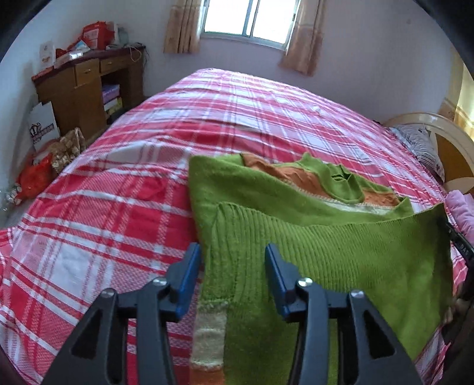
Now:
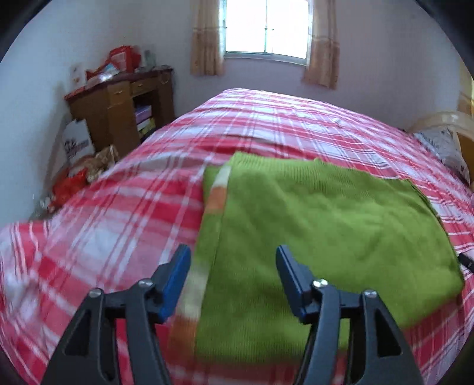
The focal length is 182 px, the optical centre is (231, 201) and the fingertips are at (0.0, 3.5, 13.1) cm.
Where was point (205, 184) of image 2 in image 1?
[191, 185]
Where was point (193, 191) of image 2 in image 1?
[175, 192]
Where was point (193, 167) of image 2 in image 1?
[171, 160]
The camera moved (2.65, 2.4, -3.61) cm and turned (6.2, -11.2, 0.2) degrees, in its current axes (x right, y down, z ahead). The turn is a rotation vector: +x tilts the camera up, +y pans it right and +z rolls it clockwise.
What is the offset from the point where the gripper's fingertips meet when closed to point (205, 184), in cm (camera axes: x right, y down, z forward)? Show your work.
Match in image 1: (191, 185)
Lens distortion: small
With the camera's turn undone = (191, 185) rotated by (-6.2, 11.2, -0.2) degrees = (227, 205)
Parallax in x = 227 - 205 = 22 px
Pixels from centre = 227 - 231 = -4 px
Depth = (focal length * move right - pixels from centre * move ahead) / parallax = (182 * 2.65 - (-4) * (-3.61)) / 22 = (482.3 - 14.44) / 22 = 467.86 / 22 = 21.3 cm
Right of the camera = (x - centre x) * depth / focal length = (205 - 231) * 21.3 / 182 = -3.0 cm
Down from the camera = (y - centre y) * depth / focal length = (184 - 201) * 21.3 / 182 = -2.0 cm
From the fingertips = (right, down, depth) - fingertips = (-3.0, -2.0, 21.3) - (0.0, 3.5, 13.1) = (-3.0, -5.5, 8.2) cm
Between the fingers? no
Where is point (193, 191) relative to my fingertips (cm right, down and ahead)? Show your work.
Match in image 1: (175, 192)
Lens distortion: small
With the camera's turn undone = (175, 192) rotated by (-6.2, 11.2, -0.2) degrees = (212, 212)
Parallax in y = 212 - 191 = 21 px
Pixels from centre = 212 - 201 = 11 px
Depth = (focal length * move down - pixels from centre * move ahead) / parallax = (182 * 2.4 - 11 * (-3.61)) / 21 = (436.8 - (-39.71)) / 21 = 476.51 / 21 = 22.7 cm
Right of the camera = (x - centre x) * depth / focal length = (193 - 231) * 22.7 / 182 = -4.7 cm
Down from the camera = (y - centre y) * depth / focal length = (191 - 201) * 22.7 / 182 = -1.2 cm
From the fingertips = (right, down, depth) - fingertips = (-4.7, -1.2, 22.7) - (0.0, 3.5, 13.1) = (-4.7, -4.7, 9.6) cm
Between the fingers? no
